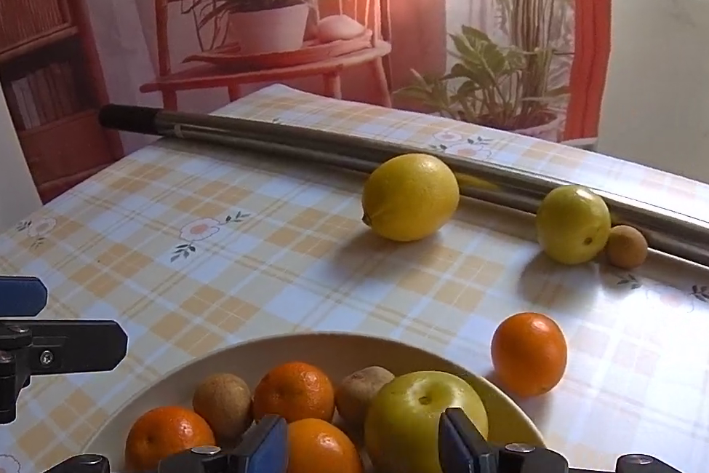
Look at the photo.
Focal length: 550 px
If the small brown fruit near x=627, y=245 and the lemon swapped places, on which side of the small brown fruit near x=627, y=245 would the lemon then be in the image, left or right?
right
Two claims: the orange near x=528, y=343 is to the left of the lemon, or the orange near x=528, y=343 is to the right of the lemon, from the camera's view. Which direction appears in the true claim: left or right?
right
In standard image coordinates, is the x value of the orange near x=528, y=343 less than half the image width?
no
